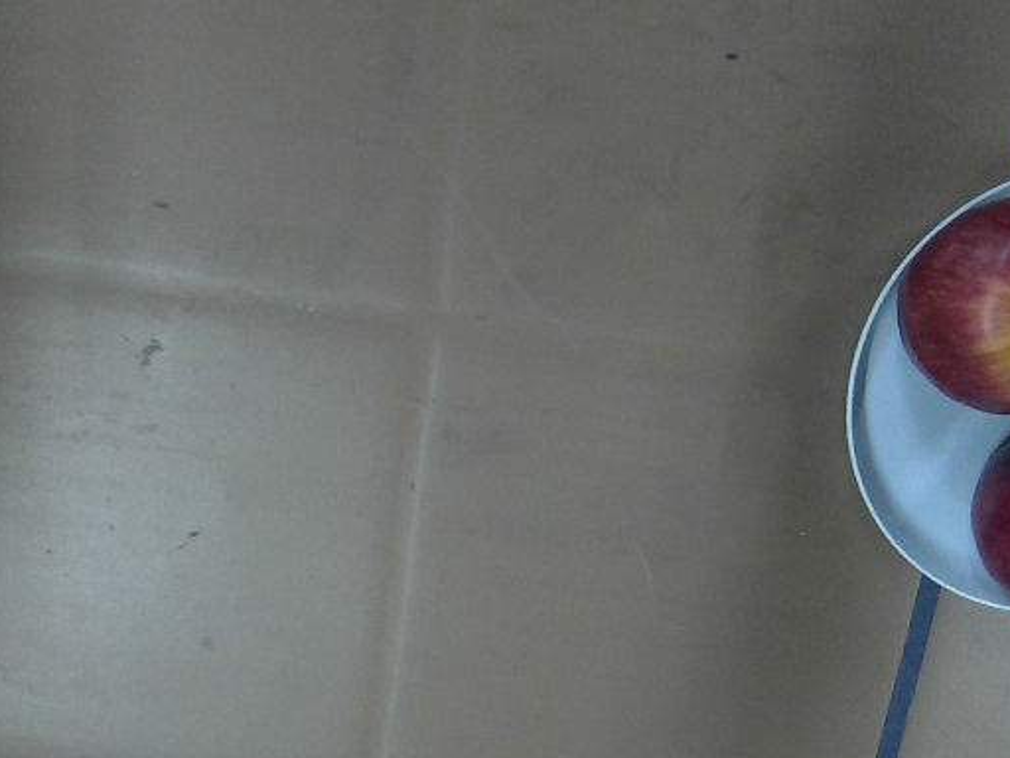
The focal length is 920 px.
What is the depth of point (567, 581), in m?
0.410
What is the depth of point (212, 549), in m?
0.410
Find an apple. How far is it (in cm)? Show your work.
Pixel: (997, 297)
Edges: (996, 202), (996, 411)
Apparent size = 411 - 202 = 209 px
True size ≈ 7.5 cm
Distance = focal length * true size / apparent size = 920 * 7.5 / 209 = 33.0 cm
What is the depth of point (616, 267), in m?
0.383
